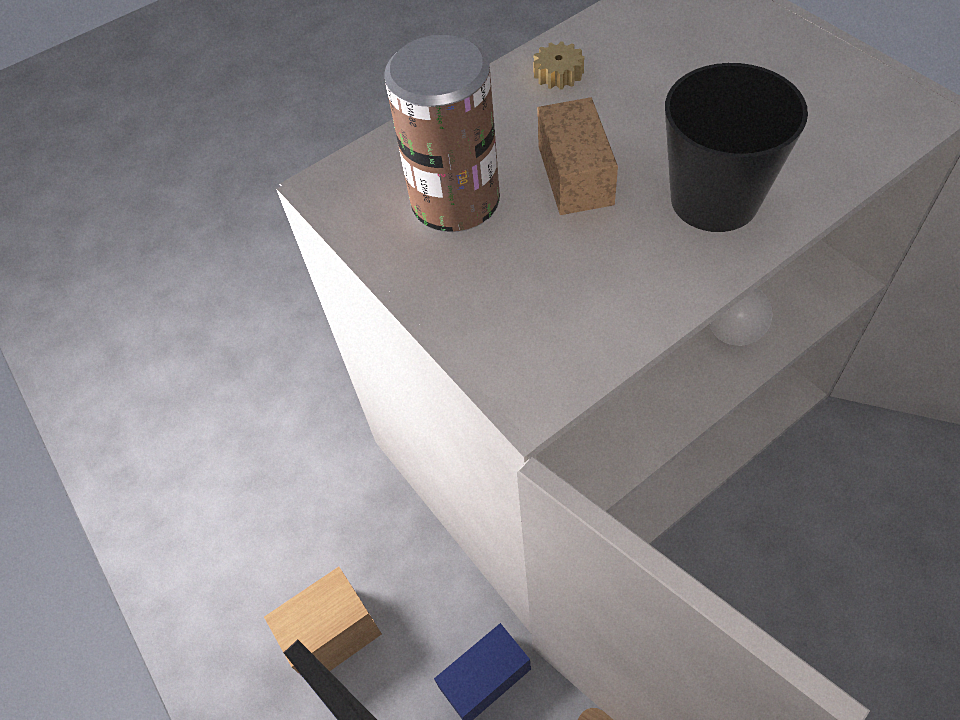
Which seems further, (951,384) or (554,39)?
(951,384)

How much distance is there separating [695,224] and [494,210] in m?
0.142

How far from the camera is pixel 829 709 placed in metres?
0.414

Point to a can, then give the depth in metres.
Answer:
[445,130], 0.519 metres

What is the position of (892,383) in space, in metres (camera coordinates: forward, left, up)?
(0.924, -0.456, -0.026)

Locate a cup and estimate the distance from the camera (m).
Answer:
[729, 125], 0.586 m

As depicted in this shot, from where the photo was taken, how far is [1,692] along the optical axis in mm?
1473

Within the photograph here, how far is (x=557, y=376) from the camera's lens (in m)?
0.531

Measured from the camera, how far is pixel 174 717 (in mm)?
842

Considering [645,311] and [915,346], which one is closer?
[645,311]

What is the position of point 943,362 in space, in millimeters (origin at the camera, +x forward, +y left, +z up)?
(870, -483, -3)

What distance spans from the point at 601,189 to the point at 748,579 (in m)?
0.492

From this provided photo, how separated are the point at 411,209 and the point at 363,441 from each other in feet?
1.447

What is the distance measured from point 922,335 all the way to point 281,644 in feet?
2.314

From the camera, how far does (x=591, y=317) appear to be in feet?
1.816

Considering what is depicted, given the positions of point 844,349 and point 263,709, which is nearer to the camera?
point 263,709

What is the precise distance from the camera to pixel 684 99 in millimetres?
561

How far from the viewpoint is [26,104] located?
139.1 cm

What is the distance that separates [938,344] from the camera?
0.850 metres
